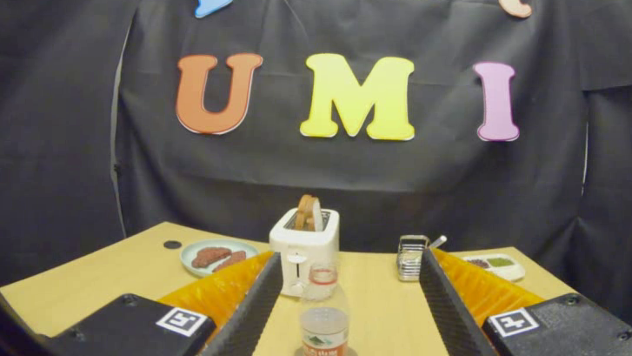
range to the small metal rack at pixel (410, 256)	0.595 m
pixel (522, 77) depth (from camera)	0.710 m
range to the wooden table at pixel (388, 351)	0.350 m
real distance the white dish at pixel (497, 265) to the wooden table at pixel (388, 351)	0.420 m
